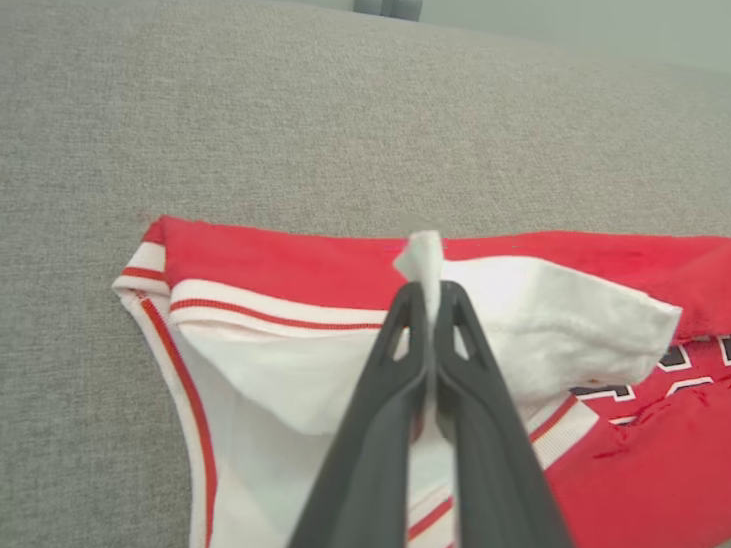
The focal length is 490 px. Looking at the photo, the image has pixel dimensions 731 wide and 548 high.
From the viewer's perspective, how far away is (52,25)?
10.60 inches

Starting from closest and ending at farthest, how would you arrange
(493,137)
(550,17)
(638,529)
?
(638,529)
(493,137)
(550,17)

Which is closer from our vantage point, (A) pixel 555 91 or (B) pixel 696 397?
(B) pixel 696 397

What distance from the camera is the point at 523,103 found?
0.331 m

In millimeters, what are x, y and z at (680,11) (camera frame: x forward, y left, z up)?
(780, -546, 459)

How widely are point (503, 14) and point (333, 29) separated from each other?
0.515 m

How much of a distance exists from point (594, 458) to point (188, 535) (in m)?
0.155

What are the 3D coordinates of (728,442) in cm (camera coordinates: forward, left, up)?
(21.4, -17.3, -8.1)

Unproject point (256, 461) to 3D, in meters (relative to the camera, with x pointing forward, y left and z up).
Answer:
(0.162, 0.035, -0.061)

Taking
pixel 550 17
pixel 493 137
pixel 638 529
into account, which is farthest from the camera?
pixel 550 17

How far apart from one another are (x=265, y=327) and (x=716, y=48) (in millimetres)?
1096

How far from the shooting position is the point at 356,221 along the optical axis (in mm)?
234

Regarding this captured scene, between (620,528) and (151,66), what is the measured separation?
312 mm

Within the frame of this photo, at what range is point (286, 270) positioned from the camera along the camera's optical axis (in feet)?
0.654

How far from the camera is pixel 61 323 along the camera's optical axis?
181 millimetres

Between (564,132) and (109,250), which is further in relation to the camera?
(564,132)

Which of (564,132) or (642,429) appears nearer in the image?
(642,429)

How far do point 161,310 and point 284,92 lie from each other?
14.7cm

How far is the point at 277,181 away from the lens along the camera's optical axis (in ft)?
0.782

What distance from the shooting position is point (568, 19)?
75.1 centimetres

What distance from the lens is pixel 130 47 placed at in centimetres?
27.2

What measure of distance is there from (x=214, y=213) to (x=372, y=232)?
0.070 meters

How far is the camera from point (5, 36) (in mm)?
257
